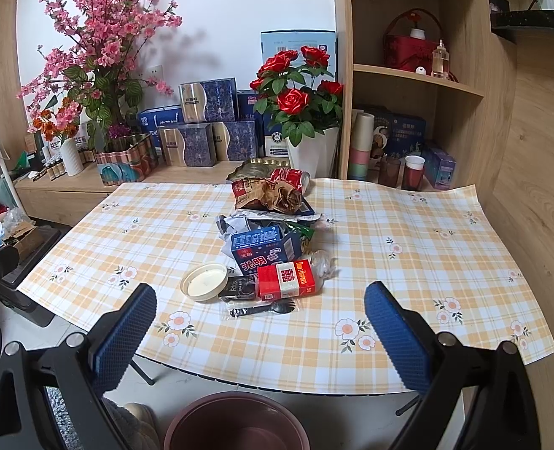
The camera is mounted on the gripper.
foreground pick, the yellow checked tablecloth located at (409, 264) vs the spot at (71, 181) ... yellow checked tablecloth located at (409, 264)
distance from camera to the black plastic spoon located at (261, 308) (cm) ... 41
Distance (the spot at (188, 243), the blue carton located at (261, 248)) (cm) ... 22
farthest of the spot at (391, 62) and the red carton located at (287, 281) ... spot at (391, 62)
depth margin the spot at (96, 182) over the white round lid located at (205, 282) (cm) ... 49
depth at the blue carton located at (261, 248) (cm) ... 42
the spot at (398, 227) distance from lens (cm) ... 58
